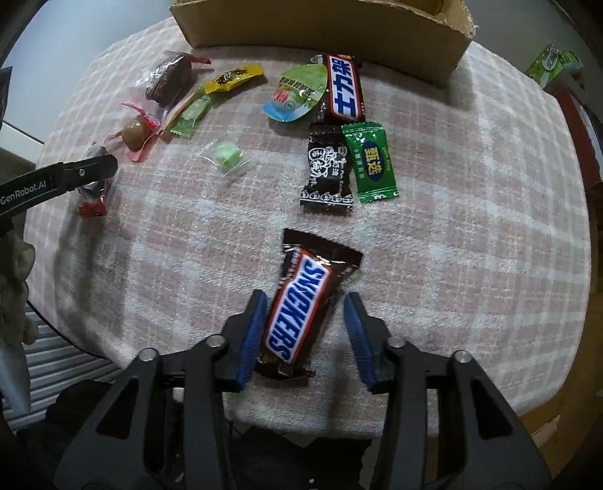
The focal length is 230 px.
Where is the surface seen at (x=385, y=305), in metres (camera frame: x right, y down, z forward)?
(0.046, 0.037, 0.120)

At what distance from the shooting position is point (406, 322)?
0.385ft

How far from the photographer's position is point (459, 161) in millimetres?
130

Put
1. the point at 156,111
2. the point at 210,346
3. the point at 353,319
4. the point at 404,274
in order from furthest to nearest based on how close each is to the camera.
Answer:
the point at 156,111 > the point at 404,274 > the point at 353,319 > the point at 210,346

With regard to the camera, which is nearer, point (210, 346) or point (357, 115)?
point (210, 346)

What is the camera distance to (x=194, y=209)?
135mm

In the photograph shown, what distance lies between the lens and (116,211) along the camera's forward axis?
140mm

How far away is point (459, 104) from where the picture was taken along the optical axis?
137mm

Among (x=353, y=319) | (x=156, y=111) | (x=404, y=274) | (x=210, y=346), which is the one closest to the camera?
(x=210, y=346)

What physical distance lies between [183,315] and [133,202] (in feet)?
0.304

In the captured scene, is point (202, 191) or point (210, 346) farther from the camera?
point (202, 191)

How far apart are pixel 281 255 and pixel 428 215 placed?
0.298 feet

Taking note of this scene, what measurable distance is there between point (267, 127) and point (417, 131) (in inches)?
4.06

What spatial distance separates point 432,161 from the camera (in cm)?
13.1

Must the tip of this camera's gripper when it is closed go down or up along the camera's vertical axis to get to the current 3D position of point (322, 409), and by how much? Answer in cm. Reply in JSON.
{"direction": "down", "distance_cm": 6.8}

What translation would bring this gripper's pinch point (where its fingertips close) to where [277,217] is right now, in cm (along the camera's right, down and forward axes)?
(-1.5, -4.8, 0.2)

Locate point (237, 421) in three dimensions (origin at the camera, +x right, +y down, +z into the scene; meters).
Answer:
(-0.042, 0.120, 0.113)

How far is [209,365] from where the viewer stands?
6.1 centimetres

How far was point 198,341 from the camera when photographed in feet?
0.405

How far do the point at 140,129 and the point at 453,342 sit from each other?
27.4 cm

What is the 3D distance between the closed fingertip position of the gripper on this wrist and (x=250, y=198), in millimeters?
68

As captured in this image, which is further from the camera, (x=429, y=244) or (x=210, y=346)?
(x=429, y=244)

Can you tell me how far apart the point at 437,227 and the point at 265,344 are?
11.8 cm

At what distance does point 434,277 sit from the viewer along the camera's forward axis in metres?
0.120

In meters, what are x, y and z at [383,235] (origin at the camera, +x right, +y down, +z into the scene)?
(0.045, -0.001, 0.125)

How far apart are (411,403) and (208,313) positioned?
0.117m

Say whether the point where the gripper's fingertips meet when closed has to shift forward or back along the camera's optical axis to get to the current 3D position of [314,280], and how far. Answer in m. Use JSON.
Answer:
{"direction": "back", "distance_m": 0.020}
